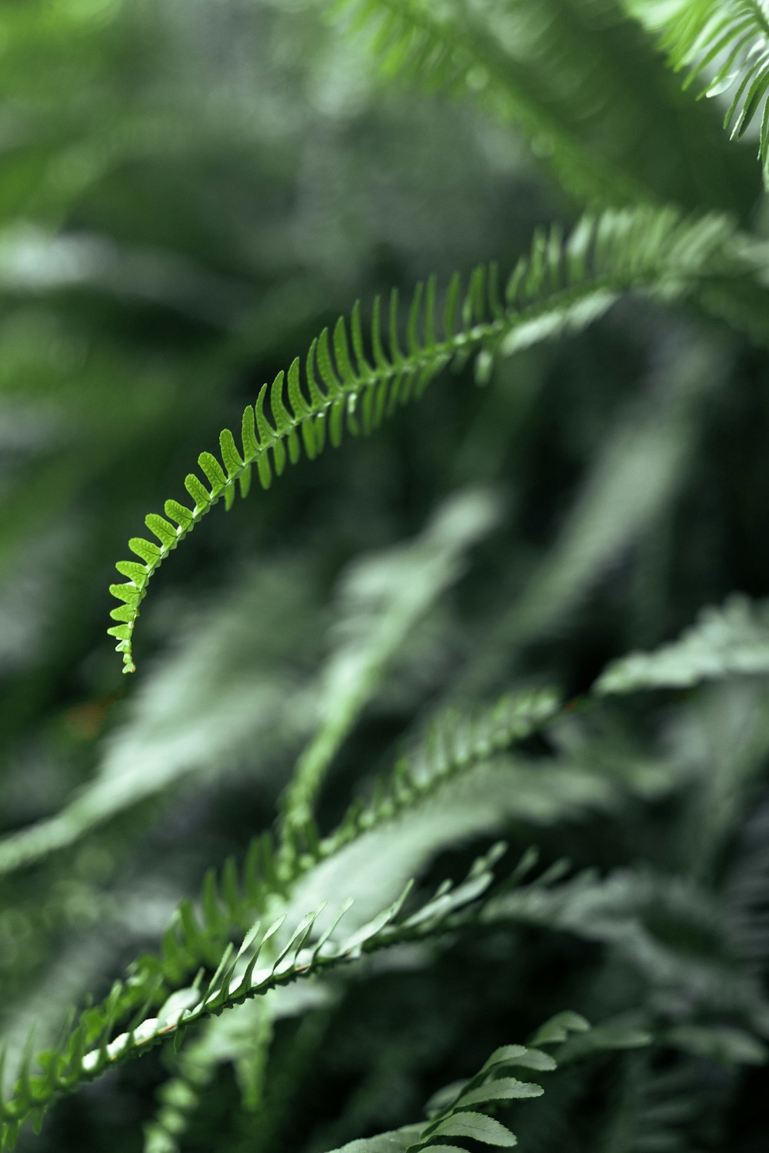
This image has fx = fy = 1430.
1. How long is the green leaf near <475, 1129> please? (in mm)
28 mm
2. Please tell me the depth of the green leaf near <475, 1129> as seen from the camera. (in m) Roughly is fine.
0.46 m
